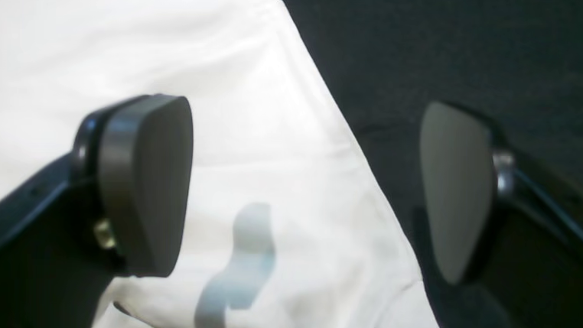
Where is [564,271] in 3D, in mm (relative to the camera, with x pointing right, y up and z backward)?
(41, -16, -62)

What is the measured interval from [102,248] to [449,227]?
0.070 metres

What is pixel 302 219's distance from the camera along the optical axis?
0.609 feet

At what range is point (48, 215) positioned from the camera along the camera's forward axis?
0.067m

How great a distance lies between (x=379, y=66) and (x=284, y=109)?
0.051 meters

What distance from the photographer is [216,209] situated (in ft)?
0.624

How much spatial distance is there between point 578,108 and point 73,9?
10.05 inches

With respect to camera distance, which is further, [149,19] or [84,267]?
[149,19]

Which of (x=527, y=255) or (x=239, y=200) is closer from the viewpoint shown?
(x=527, y=255)

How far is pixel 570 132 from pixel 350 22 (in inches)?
4.53

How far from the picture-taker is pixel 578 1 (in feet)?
0.666

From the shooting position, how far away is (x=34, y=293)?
6.5 cm

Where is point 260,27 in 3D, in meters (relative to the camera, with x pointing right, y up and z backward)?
(-0.015, 0.069, -0.212)

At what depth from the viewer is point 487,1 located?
0.207 metres

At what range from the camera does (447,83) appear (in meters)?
0.198

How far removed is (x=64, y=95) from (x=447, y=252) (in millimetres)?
197

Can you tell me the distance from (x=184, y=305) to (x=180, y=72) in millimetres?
110

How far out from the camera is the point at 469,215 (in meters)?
0.080

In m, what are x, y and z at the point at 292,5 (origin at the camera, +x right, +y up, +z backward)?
(0.001, 0.081, -0.214)

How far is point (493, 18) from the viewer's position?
8.03 inches

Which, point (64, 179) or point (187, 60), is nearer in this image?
point (64, 179)
